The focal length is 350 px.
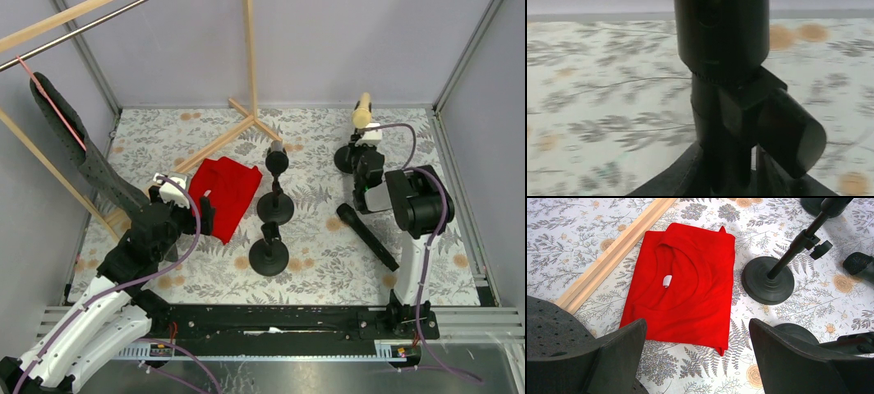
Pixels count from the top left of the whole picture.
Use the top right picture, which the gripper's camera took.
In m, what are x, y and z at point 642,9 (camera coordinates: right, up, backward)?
(-0.061, 0.096, -0.384)

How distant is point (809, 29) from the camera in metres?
0.339

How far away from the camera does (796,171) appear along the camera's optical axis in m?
0.086

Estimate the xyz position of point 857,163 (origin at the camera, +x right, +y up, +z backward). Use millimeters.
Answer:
(112, -46, -238)

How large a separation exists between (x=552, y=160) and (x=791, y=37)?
231 millimetres

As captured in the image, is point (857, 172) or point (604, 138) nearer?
point (857, 172)

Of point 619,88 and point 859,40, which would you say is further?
point 859,40

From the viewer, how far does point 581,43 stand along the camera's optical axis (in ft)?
1.127

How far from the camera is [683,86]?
0.980ft

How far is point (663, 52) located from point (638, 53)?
24 millimetres

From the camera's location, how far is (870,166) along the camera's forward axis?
0.236 meters

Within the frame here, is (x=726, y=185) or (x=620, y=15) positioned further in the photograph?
(x=620, y=15)

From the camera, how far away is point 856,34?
33.0 centimetres

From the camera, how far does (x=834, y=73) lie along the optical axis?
0.298 meters

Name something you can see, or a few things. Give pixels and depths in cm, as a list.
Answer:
- side knob (792, 133): 8.4 cm

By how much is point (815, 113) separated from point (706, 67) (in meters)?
0.201

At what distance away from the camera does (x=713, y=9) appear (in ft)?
0.272
